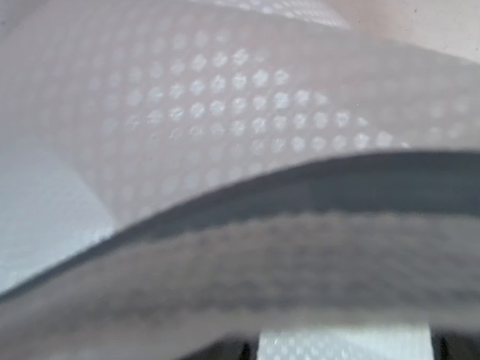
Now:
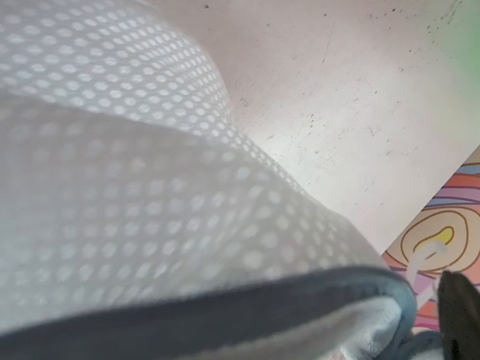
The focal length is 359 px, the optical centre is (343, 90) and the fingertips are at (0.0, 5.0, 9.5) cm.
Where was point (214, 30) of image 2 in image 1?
[364, 22]
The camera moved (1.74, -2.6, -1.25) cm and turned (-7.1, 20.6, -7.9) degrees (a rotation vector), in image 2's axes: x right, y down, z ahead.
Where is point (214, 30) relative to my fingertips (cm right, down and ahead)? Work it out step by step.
In image 1: (364, 22)
Lens distortion: small
With the camera's turn undone = (364, 22) rotated by (7.1, -20.6, 7.9) degrees = (244, -35)
Shift in y = -35 - 30 = -65 px
Pixels from centre = -35 - 90 = -125 px
Depth = (focal length * move down - pixels from centre * move ahead) / shift = (359 * (-2.6) - (-125) * (-1.25)) / (-65) = (-933.4 - 156.25) / (-65) = -1089.65 / (-65) = 16.8 cm
Right of the camera ~ -6.0 cm
Down from the camera ~ -2.6 cm
From the fingertips = (right, down, depth) - fingertips = (-6.0, -2.6, 16.8) - (0.0, 5.0, 9.5) = (-6.0, -7.6, 7.3) cm
Would closing now pinch that exact spot? no
